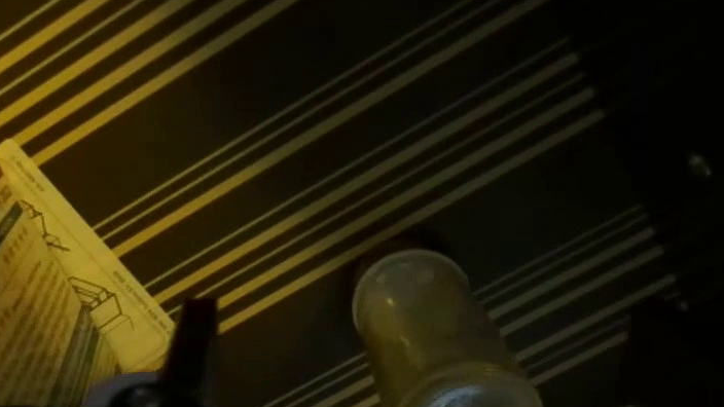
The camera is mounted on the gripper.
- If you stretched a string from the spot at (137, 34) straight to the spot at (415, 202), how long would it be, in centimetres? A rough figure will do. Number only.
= 12
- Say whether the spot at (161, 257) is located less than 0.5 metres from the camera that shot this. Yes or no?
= Yes.
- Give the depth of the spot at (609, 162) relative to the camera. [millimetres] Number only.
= 289
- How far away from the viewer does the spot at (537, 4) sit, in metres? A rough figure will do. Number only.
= 0.27
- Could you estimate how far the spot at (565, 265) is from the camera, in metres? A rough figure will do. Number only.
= 0.30
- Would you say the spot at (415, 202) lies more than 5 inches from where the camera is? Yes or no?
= Yes.
